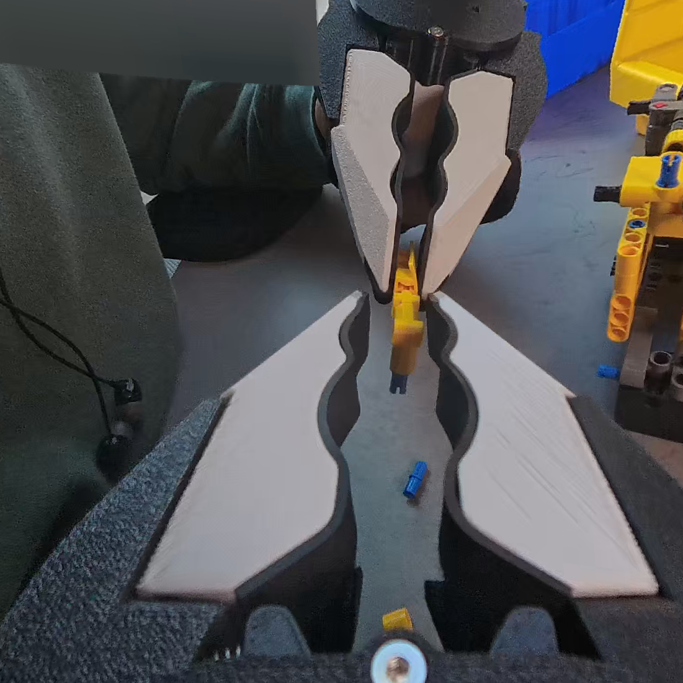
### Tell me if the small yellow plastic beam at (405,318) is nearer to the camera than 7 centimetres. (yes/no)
No

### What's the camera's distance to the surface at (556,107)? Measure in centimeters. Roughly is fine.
40 centimetres

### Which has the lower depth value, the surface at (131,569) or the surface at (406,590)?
The surface at (131,569)

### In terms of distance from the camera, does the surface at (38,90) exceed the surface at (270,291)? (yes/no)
No

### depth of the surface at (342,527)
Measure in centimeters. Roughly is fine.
7 centimetres

